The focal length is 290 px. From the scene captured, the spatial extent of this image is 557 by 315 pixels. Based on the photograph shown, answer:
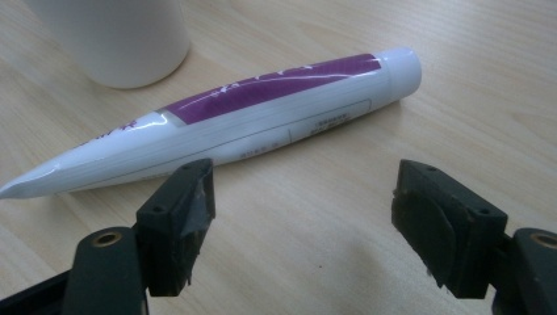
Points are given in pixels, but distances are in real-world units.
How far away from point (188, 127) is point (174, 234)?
0.073m

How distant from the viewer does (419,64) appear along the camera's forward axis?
14.4 cm

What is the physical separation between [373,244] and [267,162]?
0.065 metres

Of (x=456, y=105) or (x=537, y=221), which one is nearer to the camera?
(x=537, y=221)

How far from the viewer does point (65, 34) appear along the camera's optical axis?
0.470 feet

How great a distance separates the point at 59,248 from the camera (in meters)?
0.129

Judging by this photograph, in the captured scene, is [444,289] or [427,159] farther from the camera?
[427,159]

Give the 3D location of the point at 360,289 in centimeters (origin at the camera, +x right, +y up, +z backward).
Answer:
(3.5, -5.4, -11.8)

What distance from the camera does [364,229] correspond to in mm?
131

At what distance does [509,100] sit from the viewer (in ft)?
0.542

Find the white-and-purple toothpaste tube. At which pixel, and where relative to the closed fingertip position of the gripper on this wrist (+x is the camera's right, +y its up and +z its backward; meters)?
(225, 121), offset (-0.033, 0.025, -0.020)

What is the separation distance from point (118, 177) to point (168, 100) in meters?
0.063

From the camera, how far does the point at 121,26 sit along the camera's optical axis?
0.142 m

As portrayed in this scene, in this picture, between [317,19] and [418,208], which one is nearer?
[418,208]

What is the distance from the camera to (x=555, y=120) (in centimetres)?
15.7

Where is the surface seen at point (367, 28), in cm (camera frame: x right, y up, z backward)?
(6.4, 9.2, -20.1)

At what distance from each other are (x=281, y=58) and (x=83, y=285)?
0.169 meters

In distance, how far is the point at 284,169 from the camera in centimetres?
14.7
